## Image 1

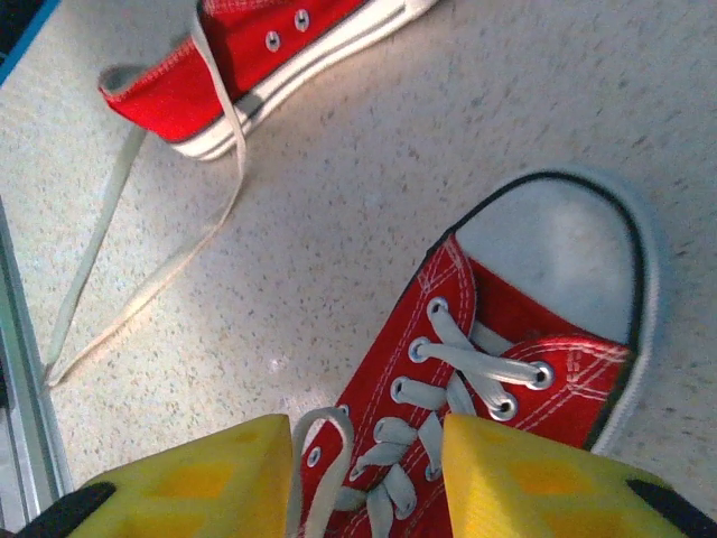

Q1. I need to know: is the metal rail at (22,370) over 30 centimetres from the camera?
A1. yep

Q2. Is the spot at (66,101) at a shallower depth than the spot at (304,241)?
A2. nope

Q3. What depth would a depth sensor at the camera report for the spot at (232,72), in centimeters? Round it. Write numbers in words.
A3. twenty-five centimetres

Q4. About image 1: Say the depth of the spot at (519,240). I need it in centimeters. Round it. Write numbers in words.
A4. fifteen centimetres

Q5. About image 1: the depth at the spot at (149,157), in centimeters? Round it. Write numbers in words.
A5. thirty-three centimetres

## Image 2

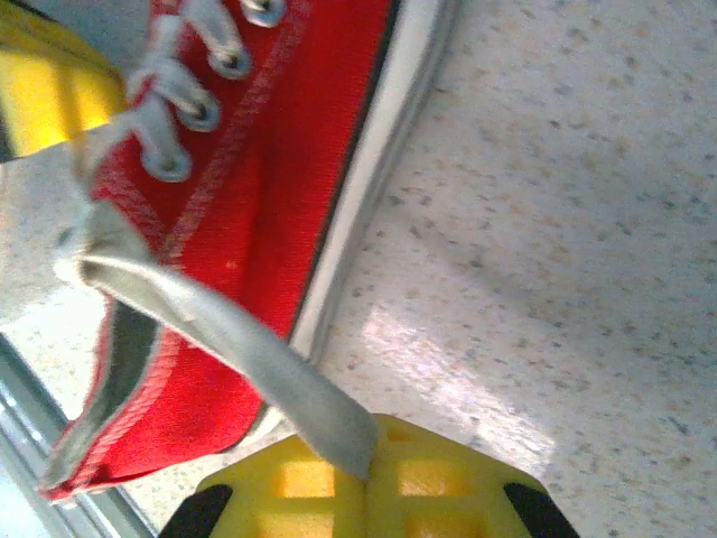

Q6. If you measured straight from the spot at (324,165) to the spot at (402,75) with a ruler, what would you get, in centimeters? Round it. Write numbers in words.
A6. three centimetres

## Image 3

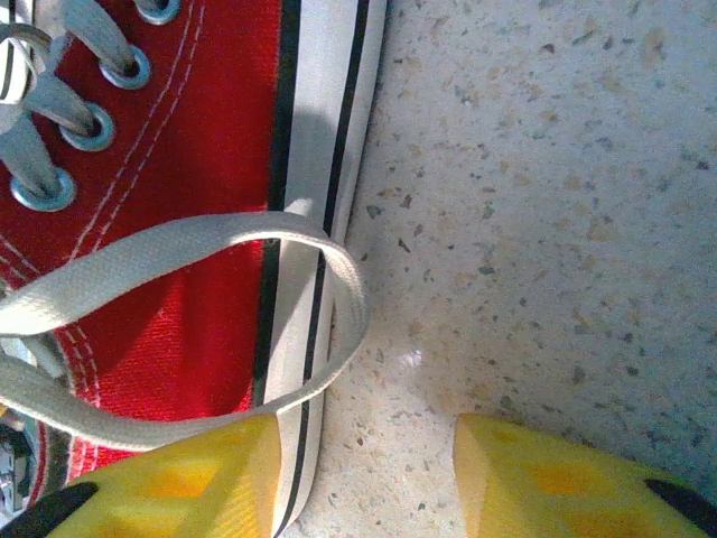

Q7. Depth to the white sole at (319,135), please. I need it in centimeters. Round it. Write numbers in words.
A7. nine centimetres

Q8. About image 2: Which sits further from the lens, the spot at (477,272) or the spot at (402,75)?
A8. the spot at (477,272)

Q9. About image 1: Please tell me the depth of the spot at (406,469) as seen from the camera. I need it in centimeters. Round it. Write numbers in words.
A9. fourteen centimetres

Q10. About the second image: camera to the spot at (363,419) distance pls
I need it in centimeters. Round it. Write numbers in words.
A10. eight centimetres

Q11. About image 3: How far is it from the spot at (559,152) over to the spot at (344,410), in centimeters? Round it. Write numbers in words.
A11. eight centimetres

